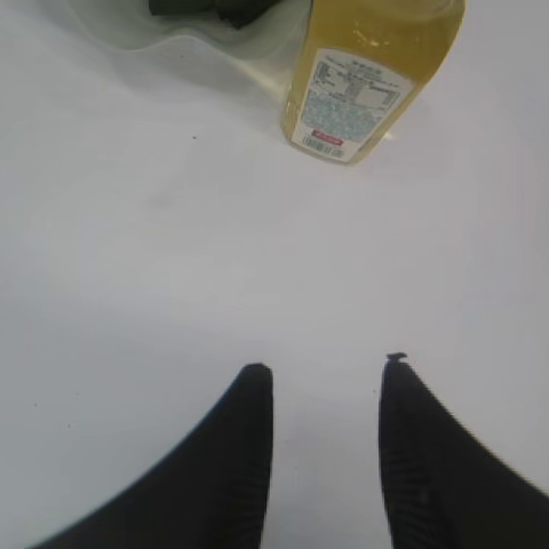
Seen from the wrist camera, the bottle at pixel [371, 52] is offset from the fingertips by 1.8cm right.
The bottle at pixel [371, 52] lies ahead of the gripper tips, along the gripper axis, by 13.5cm.
